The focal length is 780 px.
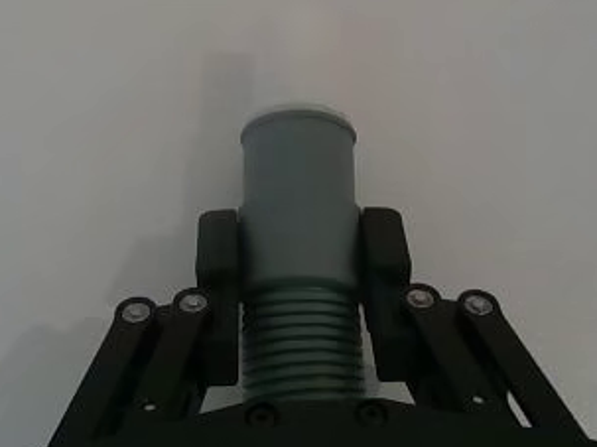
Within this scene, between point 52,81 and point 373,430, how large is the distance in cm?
9.4

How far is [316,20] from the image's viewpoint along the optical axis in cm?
17.0

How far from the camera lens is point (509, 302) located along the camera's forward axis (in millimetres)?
155

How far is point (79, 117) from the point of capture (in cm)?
15.1

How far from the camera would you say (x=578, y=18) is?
0.606 ft

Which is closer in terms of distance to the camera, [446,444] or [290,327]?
[446,444]

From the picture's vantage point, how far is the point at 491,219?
6.32 inches

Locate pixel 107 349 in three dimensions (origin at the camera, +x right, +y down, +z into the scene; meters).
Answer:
(-0.031, 0.020, 0.126)

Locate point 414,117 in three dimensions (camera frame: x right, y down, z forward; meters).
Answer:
(0.025, -0.023, 0.166)

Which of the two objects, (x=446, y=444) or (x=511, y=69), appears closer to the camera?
(x=446, y=444)

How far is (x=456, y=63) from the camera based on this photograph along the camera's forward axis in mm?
173

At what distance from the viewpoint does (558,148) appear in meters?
0.170

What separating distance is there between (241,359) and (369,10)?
0.082 meters

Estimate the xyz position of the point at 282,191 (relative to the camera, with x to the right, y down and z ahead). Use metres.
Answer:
(-0.003, -0.006, 0.151)

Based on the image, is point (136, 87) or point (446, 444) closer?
point (446, 444)

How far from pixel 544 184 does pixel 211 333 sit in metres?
0.079

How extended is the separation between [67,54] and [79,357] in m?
0.062

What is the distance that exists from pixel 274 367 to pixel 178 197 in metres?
0.037

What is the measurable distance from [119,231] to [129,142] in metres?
0.018

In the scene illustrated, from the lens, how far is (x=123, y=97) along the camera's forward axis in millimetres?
154

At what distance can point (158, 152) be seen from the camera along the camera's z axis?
151mm
